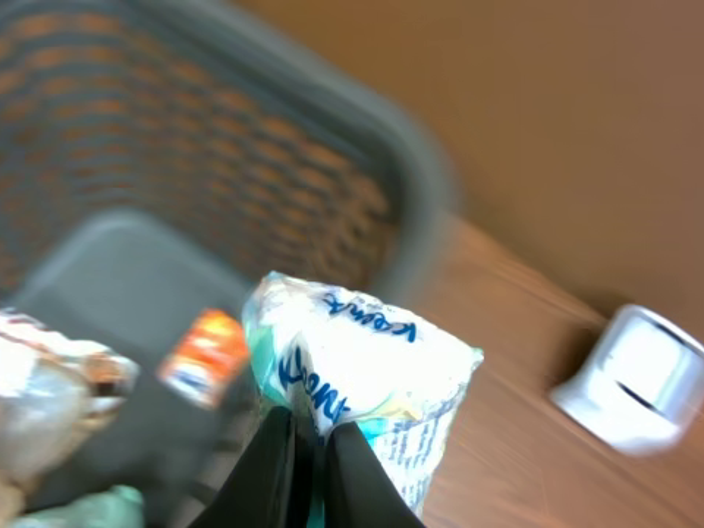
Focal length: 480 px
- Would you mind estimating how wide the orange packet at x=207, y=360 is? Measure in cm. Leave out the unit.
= 7.7
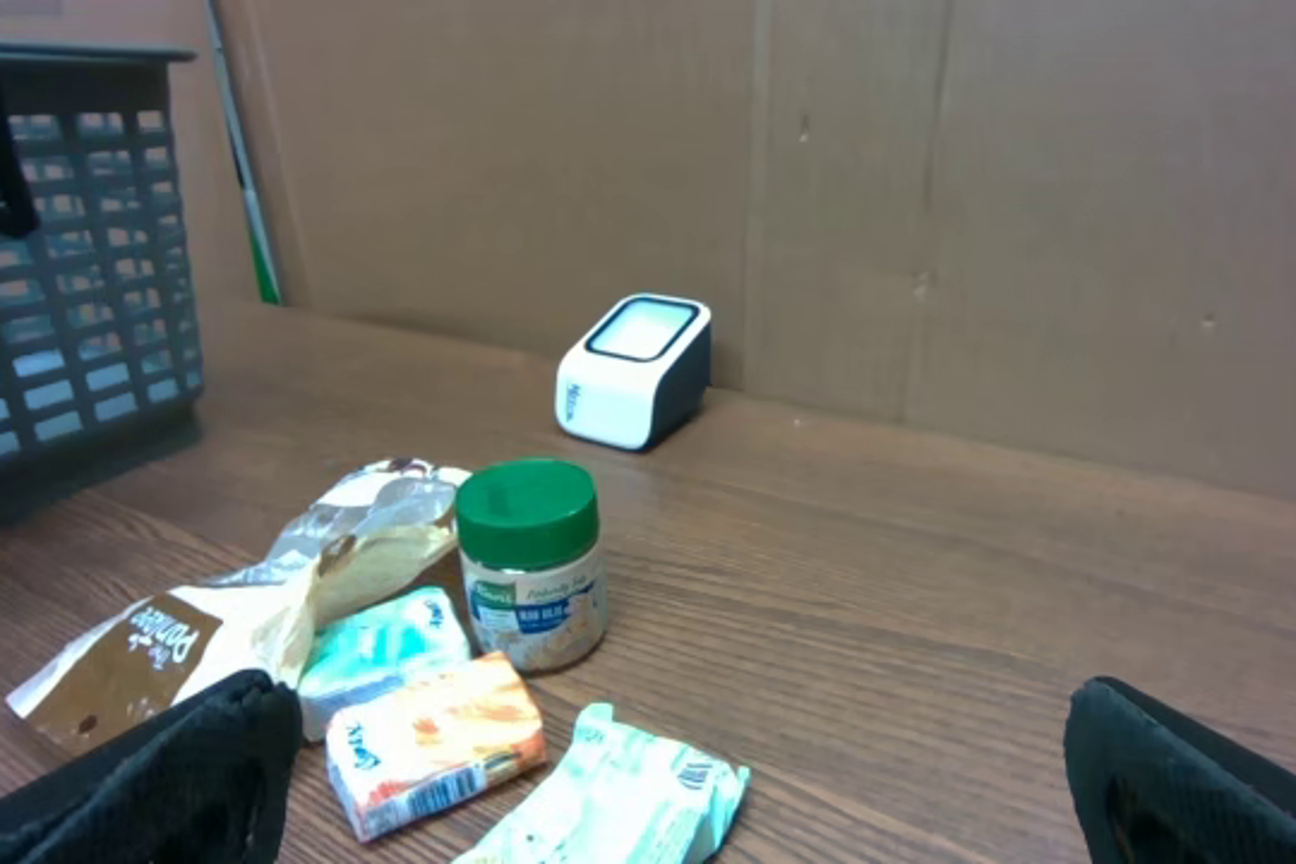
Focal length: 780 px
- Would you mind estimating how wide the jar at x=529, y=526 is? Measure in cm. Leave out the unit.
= 6.3
